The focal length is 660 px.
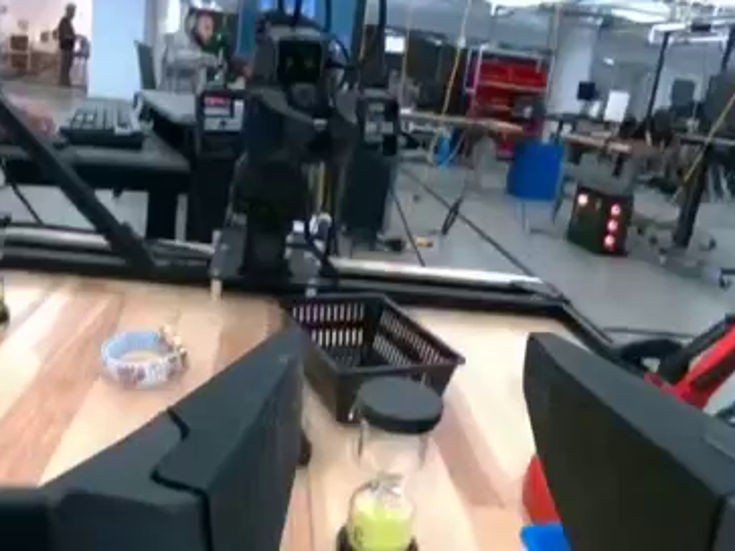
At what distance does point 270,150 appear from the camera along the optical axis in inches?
21.47

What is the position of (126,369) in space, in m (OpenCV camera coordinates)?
(-0.193, 0.075, 0.528)

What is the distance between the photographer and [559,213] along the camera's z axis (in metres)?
5.298

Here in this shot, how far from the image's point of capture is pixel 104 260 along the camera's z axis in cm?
73.9

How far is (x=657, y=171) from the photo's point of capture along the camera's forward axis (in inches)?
194.54

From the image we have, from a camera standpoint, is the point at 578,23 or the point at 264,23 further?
the point at 578,23

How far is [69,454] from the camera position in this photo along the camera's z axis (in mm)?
423

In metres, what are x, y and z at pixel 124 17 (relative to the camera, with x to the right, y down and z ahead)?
(-1.560, -1.657, 4.124)

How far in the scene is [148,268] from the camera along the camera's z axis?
0.740 meters

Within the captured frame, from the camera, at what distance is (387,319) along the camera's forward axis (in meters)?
0.632

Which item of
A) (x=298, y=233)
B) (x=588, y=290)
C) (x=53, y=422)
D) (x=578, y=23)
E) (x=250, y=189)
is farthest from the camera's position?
(x=578, y=23)

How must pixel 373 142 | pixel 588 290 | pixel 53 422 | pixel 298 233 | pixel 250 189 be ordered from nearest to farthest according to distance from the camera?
pixel 53 422
pixel 373 142
pixel 250 189
pixel 298 233
pixel 588 290

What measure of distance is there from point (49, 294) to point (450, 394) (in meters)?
0.415

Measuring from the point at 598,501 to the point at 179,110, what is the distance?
4.253 feet

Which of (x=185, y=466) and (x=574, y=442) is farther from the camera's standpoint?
(x=574, y=442)

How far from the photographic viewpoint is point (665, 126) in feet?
15.447

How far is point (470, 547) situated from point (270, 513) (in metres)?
0.348

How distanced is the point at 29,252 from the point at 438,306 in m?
0.475

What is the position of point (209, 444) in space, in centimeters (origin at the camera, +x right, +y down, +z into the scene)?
(-1.6, 1.7, 6.8)

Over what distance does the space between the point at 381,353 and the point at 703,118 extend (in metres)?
4.718

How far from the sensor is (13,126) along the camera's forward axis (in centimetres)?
67.2

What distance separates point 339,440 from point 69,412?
0.194 meters

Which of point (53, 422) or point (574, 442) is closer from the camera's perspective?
point (574, 442)
